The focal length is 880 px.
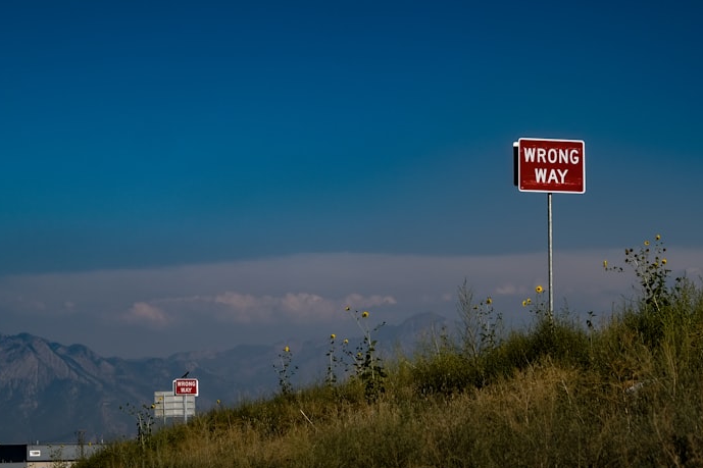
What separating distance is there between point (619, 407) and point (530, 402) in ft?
3.60

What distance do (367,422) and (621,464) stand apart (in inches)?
152

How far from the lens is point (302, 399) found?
15.3m

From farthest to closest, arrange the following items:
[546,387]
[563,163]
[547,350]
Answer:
1. [563,163]
2. [547,350]
3. [546,387]

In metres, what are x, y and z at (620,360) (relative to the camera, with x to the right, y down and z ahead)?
(3.43, 1.61, 11.33)

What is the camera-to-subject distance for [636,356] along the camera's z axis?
1127 cm

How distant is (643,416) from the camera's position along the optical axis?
28.2 ft

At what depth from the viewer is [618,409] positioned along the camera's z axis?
31.3ft

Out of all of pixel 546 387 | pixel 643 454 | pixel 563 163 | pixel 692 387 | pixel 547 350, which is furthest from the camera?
pixel 563 163

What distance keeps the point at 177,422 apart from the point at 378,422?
26.4 feet

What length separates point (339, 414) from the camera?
13.3 metres

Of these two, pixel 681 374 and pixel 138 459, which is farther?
pixel 138 459

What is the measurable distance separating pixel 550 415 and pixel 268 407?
7.26 m

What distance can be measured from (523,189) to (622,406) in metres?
6.00

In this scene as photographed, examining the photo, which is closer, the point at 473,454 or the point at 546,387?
the point at 473,454

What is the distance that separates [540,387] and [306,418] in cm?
388

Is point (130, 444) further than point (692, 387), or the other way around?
point (130, 444)

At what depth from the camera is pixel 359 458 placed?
964cm

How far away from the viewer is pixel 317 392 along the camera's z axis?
15386 millimetres

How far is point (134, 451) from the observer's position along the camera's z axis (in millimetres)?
14573

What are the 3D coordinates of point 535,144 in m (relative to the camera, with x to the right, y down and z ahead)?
(3.15, -1.54, 15.11)

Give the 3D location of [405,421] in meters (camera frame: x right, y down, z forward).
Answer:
(0.64, 2.23, 10.56)

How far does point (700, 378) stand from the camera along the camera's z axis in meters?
9.78
